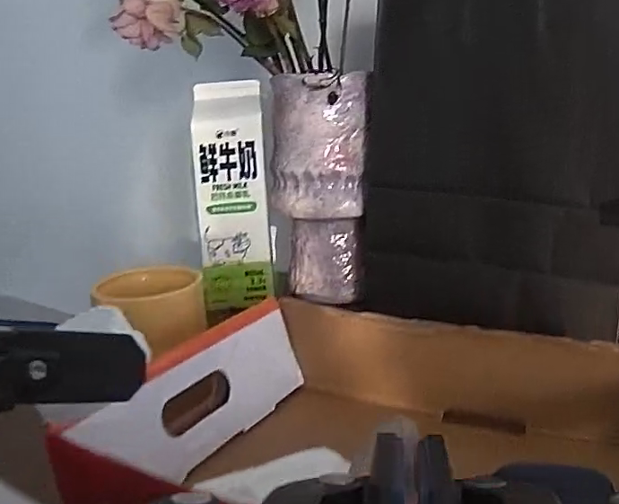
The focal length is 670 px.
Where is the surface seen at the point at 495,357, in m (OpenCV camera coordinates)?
(0.120, 0.068, 0.417)

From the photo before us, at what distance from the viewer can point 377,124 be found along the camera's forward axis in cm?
63.1

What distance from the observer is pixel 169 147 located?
95.6cm

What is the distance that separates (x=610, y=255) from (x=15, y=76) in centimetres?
109.9

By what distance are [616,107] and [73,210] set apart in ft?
3.014

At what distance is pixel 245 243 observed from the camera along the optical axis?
68.8cm

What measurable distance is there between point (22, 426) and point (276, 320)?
214mm

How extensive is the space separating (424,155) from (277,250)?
21.0 cm

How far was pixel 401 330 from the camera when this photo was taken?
1.469 ft

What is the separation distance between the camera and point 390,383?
462 mm

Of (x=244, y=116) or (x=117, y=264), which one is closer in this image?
(x=244, y=116)

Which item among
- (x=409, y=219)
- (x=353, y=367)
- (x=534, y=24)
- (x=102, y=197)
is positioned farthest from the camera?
(x=102, y=197)

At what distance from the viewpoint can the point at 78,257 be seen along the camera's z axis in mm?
1142

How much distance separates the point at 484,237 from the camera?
23.17 inches

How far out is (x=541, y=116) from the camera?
0.538m

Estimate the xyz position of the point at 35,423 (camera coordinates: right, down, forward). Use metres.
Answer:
(-0.212, 0.125, 0.466)

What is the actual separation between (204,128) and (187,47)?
0.298 feet

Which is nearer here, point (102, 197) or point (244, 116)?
point (244, 116)

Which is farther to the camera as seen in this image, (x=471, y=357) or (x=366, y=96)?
(x=366, y=96)

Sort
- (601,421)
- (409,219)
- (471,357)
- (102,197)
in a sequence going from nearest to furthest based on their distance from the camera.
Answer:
(601,421) < (471,357) < (409,219) < (102,197)

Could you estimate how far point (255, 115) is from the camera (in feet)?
2.176

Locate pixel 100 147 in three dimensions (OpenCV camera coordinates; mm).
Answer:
(-345, -171, 1047)

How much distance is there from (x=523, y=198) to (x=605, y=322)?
130 mm
